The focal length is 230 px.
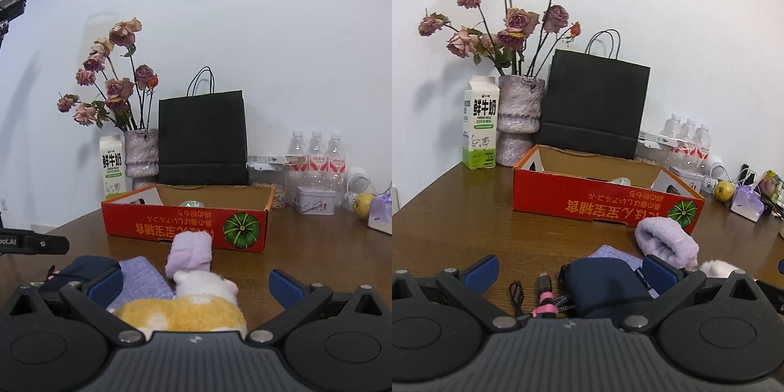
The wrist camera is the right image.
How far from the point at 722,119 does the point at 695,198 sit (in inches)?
21.47

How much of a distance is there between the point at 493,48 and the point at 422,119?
1.179ft

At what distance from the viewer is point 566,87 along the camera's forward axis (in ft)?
1.671

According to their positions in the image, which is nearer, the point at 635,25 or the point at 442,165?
the point at 635,25

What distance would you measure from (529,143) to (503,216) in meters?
0.288

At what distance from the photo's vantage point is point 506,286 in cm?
20.1

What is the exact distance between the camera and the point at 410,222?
250 millimetres

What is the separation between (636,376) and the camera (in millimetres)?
38

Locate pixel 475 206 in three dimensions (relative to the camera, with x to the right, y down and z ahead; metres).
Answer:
(-0.184, 0.017, 0.334)

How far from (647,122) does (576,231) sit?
1.632ft

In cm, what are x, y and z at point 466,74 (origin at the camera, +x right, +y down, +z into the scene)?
(-36.4, -37.7, 54.1)

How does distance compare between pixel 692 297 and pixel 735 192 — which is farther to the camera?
pixel 735 192

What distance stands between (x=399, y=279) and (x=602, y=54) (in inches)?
27.53

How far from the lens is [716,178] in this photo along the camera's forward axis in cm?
71.8

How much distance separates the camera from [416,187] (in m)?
0.645

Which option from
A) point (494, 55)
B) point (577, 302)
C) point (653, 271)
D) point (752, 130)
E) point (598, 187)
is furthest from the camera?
point (752, 130)

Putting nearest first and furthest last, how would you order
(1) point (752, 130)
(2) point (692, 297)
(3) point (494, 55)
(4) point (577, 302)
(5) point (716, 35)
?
(2) point (692, 297) < (4) point (577, 302) < (3) point (494, 55) < (5) point (716, 35) < (1) point (752, 130)

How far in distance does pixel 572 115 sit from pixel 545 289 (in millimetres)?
453

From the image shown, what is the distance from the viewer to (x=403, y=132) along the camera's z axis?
1.848ft

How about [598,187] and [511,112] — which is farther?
[511,112]

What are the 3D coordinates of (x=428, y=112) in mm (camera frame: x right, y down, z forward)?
(-515, -280, 560)

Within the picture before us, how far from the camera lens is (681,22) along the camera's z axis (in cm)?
54.4

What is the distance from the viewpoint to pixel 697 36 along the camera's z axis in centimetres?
56.6
